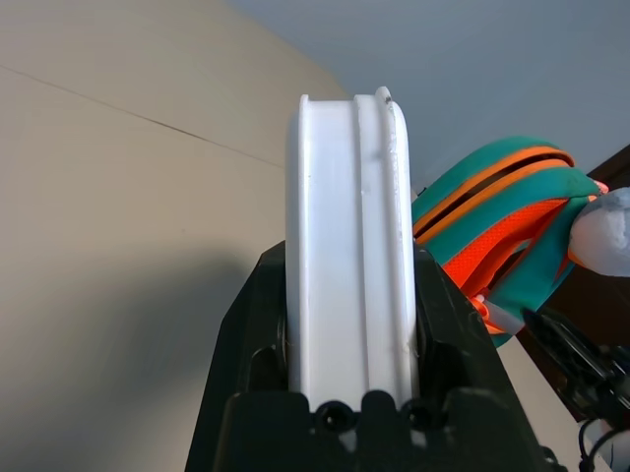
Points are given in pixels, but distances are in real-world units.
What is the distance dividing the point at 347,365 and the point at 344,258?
0.023m

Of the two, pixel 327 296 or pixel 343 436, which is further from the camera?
pixel 327 296

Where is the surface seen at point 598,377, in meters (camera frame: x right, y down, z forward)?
(0.247, 0.122, 0.338)

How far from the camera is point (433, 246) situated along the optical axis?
0.349 m

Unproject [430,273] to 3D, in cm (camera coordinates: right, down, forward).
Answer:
(2.9, 0.9, 9.8)

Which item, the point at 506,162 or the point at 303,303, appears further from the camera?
the point at 506,162

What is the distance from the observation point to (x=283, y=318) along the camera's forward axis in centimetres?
8.8

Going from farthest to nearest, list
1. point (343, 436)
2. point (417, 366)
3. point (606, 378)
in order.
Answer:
1. point (606, 378)
2. point (417, 366)
3. point (343, 436)

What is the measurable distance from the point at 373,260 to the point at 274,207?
1.226 feet

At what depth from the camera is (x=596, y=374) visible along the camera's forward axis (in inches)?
13.36

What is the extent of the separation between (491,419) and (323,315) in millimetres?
38

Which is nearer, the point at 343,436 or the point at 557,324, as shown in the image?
the point at 343,436

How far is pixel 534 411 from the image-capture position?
2.205 feet

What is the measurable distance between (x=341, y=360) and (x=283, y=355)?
1.3 cm

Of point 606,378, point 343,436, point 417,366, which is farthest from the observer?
point 606,378

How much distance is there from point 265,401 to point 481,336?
46 millimetres

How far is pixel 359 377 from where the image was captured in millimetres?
83

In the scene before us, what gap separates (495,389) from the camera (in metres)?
0.069

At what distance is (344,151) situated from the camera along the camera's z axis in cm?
9.2

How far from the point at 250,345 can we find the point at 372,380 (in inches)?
1.05

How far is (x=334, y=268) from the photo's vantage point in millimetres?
87

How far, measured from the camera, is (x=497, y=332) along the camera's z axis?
1.268 feet

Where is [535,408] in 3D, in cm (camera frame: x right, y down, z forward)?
(39.2, 30.5, 68.9)
